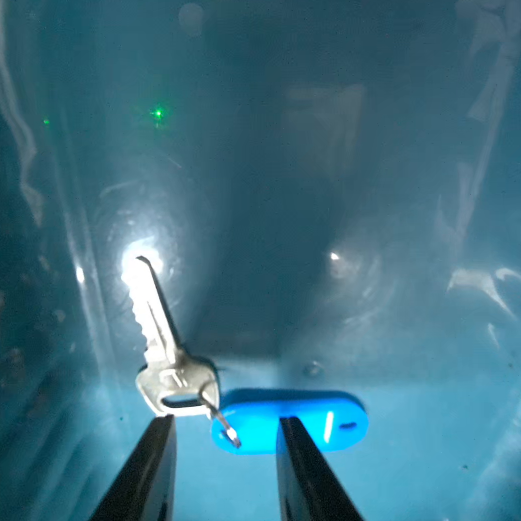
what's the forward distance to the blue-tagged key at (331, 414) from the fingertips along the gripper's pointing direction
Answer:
roughly 0.8 cm
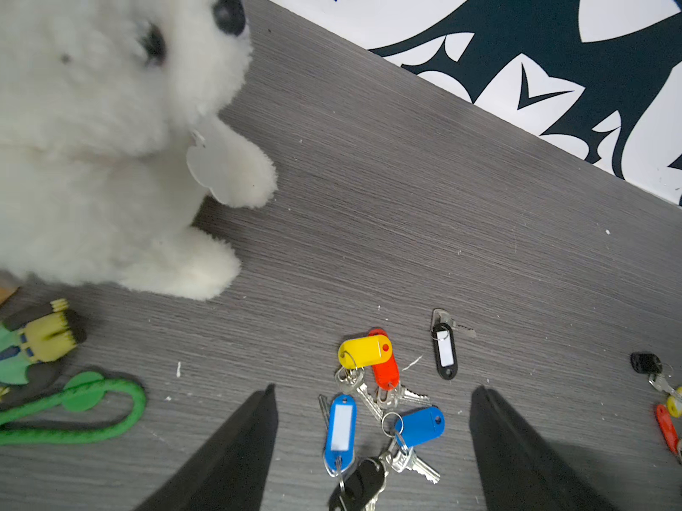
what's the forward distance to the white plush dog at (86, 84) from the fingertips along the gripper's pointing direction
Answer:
roughly 3.6 cm
